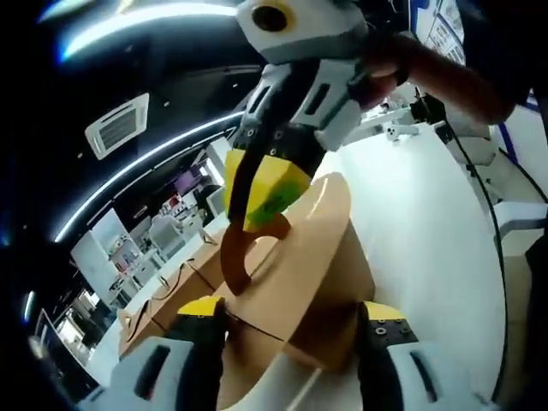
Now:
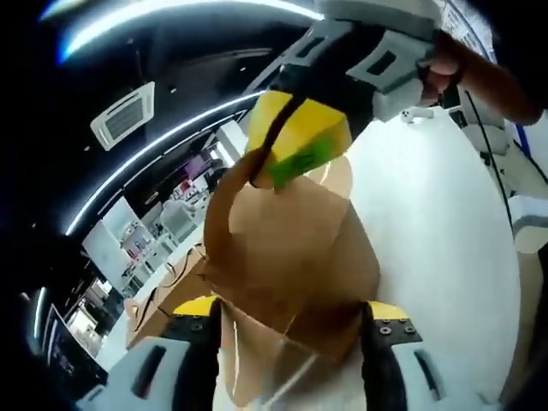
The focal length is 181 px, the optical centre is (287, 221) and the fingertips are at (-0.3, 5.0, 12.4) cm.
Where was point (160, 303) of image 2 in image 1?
[153, 315]
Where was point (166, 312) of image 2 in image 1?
[160, 323]
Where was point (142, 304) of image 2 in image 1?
[135, 315]
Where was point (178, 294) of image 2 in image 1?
[171, 306]
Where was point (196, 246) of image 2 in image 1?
[188, 261]
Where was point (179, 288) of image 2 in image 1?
[172, 301]
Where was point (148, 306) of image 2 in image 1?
[141, 318]
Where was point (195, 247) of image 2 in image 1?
[187, 262]
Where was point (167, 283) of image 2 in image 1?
[160, 296]
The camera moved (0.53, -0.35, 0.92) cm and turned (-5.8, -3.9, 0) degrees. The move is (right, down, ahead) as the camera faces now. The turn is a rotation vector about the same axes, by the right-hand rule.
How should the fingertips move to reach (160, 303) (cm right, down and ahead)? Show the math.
Same point in image 1: (153, 315)
Lens distortion: too large to triangulate
Estimated depth ~ 17.1 cm
Right of the camera ~ -16.3 cm
Down from the camera ~ 10.6 cm
From the fingertips = (right, down, depth) - fingertips = (-16.3, 10.6, 17.1) - (-0.3, 5.0, 12.4) = (-16.0, 5.6, 4.7) cm
Between the fingers? no
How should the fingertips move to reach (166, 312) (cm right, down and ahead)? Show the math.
Same point in image 1: (160, 323)
Lens distortion: too large to triangulate
Estimated depth ~ 17.3 cm
Right of the camera ~ -15.7 cm
Down from the camera ~ 11.8 cm
From the fingertips = (right, down, depth) - fingertips = (-15.7, 11.8, 17.3) - (-0.3, 5.0, 12.4) = (-15.4, 6.8, 4.9) cm
Between the fingers? no
